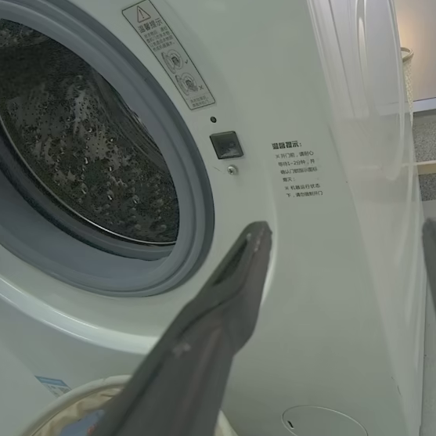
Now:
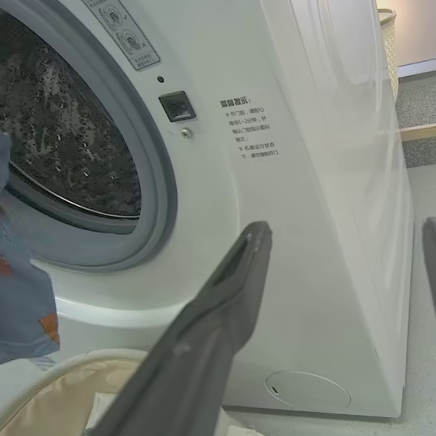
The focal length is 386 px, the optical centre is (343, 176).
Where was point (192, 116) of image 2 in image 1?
[239, 154]
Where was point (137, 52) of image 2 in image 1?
[193, 93]
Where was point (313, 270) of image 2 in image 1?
[343, 306]
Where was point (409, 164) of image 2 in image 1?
[423, 197]
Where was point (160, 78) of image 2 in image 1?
[213, 118]
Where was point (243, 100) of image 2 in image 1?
[294, 144]
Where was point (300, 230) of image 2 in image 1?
[334, 266]
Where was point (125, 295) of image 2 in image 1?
[148, 322]
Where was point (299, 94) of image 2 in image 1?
[345, 138]
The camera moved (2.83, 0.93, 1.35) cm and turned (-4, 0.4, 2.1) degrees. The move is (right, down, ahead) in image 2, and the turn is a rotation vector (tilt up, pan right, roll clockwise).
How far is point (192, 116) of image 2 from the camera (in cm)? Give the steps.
Same point in image 1: (239, 154)
Lens distortion: small
Corrected for the turn = (239, 154) rotated by (4, -0.4, -2.1) degrees = (234, 131)
Parallax in x = 234 - 192 = 42 px
Pixels from centre = 234 - 343 = -109 px
Depth = (focal length × move right - pixels from centre × move ahead) / parallax = (386 × 2.83 - (-109) × 1.35) / 42 = (1092.38 - (-147.15)) / 42 = 1239.53 / 42 = 29.5 cm
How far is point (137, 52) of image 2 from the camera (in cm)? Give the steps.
Same point in image 1: (193, 93)
Lens distortion: small
Corrected for the turn = (193, 93) rotated by (4, -0.4, -2.1) degrees = (184, 70)
Parallax in x = 184 - 137 = 47 px
Pixels from centre = 184 - 343 = -159 px
Depth = (focal length × move right - pixels from centre × move ahead) / parallax = (386 × 2.83 - (-159) × 1.35) / 47 = (1092.38 - (-214.65)) / 47 = 1307.03 / 47 = 27.8 cm
